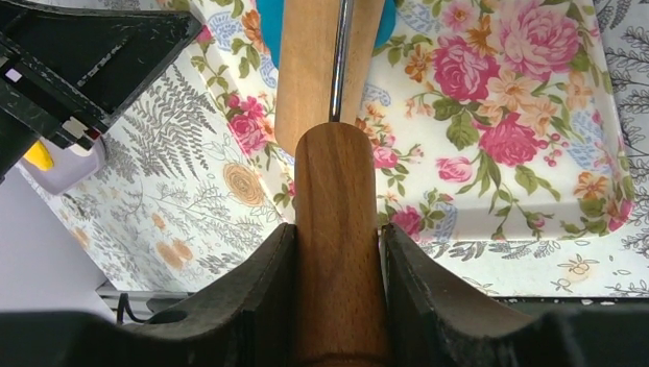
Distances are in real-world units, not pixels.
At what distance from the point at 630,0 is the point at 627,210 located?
0.288 feet

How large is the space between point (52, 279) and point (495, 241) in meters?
0.750

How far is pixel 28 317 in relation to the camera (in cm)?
3.5

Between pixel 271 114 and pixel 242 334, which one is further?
pixel 271 114

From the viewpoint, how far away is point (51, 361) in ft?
0.107

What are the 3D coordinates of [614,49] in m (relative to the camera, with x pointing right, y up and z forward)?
(0.109, 0.051, 0.163)

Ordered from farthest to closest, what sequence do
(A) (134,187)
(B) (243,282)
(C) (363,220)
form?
1. (A) (134,187)
2. (C) (363,220)
3. (B) (243,282)

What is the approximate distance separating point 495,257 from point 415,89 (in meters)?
0.108

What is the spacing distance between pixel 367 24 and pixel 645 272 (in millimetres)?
174

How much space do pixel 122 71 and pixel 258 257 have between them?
184 millimetres

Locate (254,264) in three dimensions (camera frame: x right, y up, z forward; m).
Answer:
(-0.016, -0.019, 0.107)

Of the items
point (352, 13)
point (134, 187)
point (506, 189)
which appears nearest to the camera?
point (352, 13)

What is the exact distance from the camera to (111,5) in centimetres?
32.1

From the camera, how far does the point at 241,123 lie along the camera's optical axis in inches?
11.96

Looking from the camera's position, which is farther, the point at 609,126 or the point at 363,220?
the point at 609,126

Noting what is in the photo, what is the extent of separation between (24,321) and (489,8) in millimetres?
189

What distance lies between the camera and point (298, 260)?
0.409 feet

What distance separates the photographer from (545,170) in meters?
0.206

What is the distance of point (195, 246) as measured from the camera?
465mm

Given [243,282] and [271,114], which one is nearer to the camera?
[243,282]

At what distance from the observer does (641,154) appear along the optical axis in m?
0.178

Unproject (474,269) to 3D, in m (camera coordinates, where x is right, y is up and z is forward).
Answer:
(0.090, -0.052, 0.267)

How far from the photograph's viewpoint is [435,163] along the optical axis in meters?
0.238
